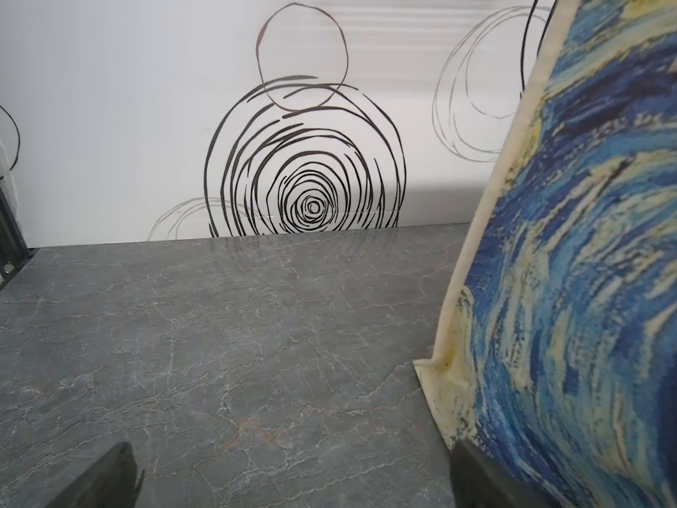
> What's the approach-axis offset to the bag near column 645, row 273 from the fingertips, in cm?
4.0 cm ahead.
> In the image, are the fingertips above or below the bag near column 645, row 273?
In the image, the fingertips are below the bag near column 645, row 273.
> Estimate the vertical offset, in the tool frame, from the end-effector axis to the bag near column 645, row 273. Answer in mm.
Move 33 mm up.
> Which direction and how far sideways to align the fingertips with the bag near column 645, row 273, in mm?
About 123 mm to the right.
